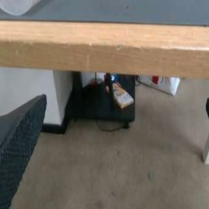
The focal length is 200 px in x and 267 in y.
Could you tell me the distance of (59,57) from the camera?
0.547 ft

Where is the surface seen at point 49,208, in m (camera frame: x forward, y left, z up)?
(0.859, 0.240, -0.337)

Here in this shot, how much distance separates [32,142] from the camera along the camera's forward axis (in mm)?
96

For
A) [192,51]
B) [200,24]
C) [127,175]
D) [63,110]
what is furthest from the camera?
[63,110]

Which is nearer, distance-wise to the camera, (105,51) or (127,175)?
(105,51)

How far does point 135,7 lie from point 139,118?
3.367 ft

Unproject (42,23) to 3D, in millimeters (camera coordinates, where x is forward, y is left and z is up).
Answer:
(189, 60, 59)

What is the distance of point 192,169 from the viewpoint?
0.962 metres

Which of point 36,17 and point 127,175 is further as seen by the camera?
point 127,175

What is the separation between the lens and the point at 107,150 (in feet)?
3.456

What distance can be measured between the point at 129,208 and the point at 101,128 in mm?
405

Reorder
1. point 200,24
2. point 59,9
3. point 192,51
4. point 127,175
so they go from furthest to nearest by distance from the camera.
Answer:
1. point 127,175
2. point 59,9
3. point 200,24
4. point 192,51

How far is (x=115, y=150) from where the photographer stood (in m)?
1.052

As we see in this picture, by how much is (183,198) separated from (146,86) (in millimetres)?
699

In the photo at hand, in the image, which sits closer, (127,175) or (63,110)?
(127,175)

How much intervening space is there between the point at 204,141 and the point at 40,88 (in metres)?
0.919

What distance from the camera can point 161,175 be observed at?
3.109 ft

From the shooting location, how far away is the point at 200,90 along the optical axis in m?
1.392

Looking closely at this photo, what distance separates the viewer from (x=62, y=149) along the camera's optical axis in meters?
1.066

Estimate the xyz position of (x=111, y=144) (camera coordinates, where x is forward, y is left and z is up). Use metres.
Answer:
(1.081, -0.038, -0.166)

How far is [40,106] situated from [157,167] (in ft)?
3.139

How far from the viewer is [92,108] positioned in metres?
1.166

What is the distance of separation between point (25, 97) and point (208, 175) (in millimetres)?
987
